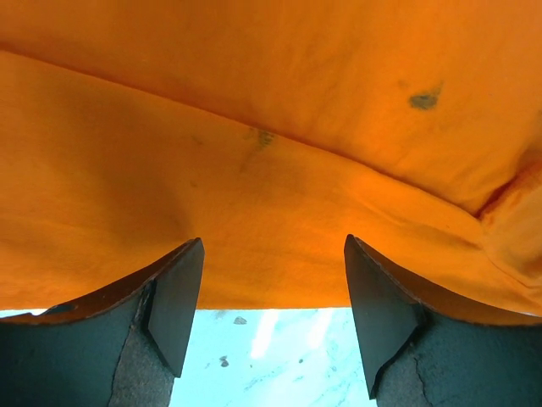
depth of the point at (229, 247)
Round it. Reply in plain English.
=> Roughly 17 centimeters.
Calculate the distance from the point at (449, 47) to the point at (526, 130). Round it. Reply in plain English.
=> Just about 11 centimeters.
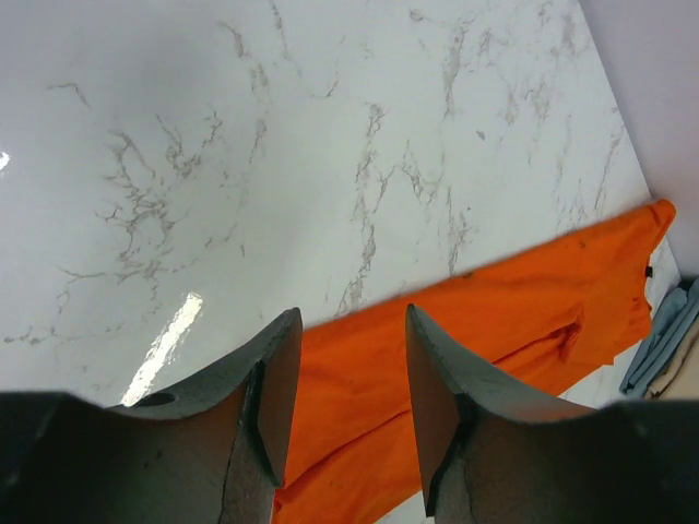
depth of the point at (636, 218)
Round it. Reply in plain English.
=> Roughly 54 centimeters.
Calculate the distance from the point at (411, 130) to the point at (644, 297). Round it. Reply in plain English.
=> Just about 53 centimeters.
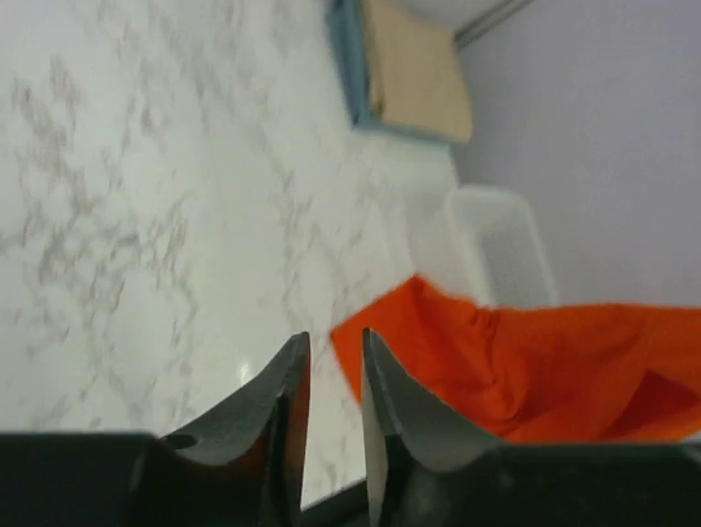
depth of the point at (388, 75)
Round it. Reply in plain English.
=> Roughly 78 centimeters.
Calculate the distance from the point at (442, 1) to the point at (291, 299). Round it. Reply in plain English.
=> Just about 62 centimeters.
